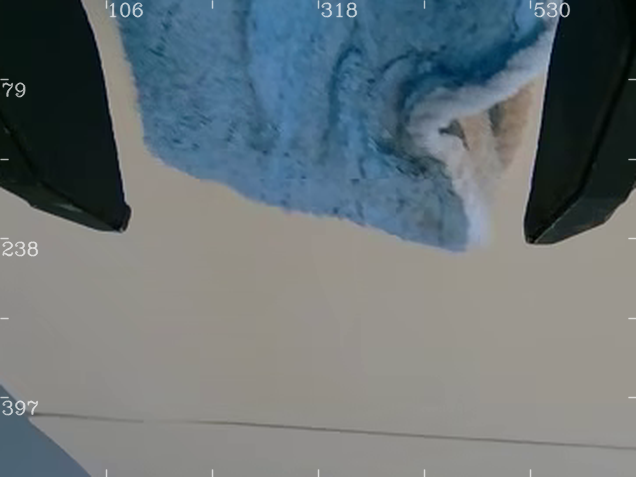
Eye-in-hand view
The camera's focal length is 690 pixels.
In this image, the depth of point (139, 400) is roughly 446 mm.
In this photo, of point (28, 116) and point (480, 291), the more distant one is point (480, 291).
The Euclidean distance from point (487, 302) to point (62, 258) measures 199 mm.
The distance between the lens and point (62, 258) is 326 mm.
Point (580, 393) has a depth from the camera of 370 mm.
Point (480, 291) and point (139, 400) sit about 242 mm from each other.
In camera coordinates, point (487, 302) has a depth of 323 mm.
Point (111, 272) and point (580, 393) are 255 mm apart.
